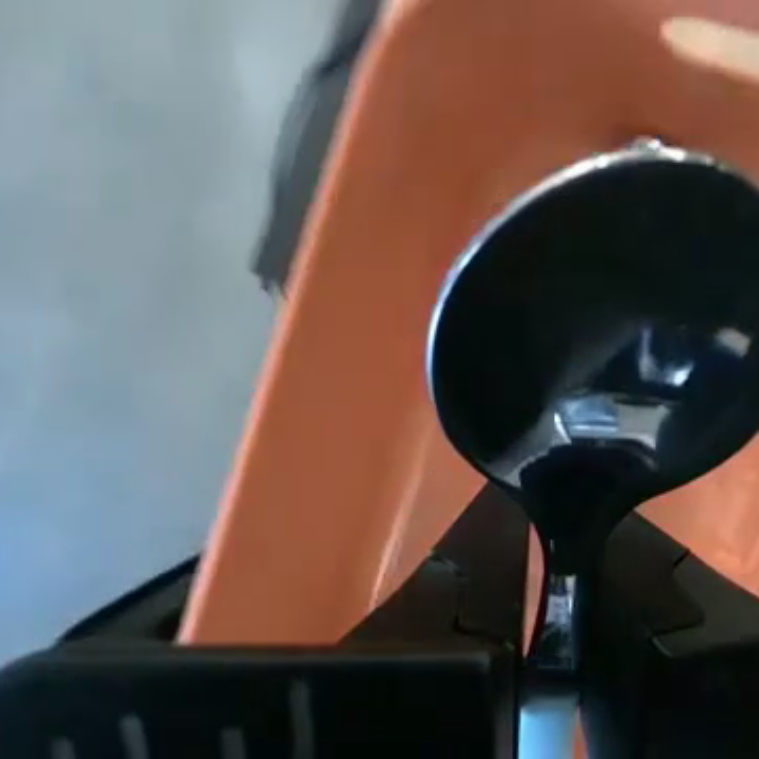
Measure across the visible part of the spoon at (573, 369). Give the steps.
Actual size: about 3.7 cm
Edge pixels: (449, 273), (704, 471)
Apparent size = sqrt((704 - 449)^2 + (471 - 273)^2) = 323 px
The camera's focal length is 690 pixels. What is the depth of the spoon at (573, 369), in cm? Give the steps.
Depth = focal length * actual size / apparent size = 690 * 3.7 / 323 = 7.9 cm
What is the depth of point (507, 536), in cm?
8.0
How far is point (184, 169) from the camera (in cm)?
114.0
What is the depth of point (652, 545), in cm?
7.7
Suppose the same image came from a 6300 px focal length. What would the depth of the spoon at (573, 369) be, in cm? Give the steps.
Depth = focal length * actual size / apparent size = 6300 * 3.7 / 323 = 72.2 cm
